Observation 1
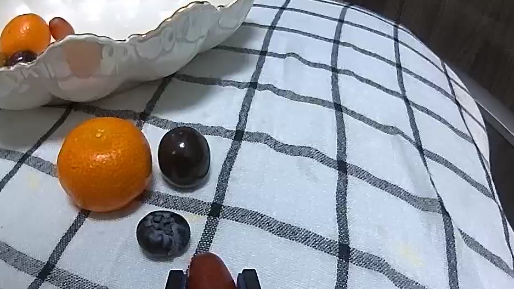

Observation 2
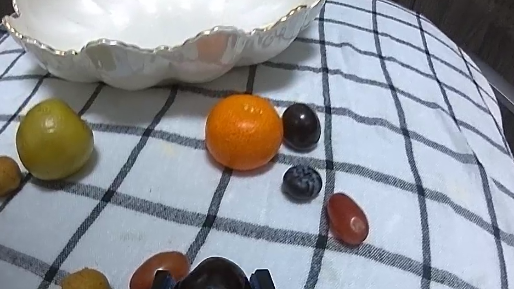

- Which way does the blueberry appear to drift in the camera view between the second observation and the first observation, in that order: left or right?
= left
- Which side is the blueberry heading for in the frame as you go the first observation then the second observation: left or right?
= right
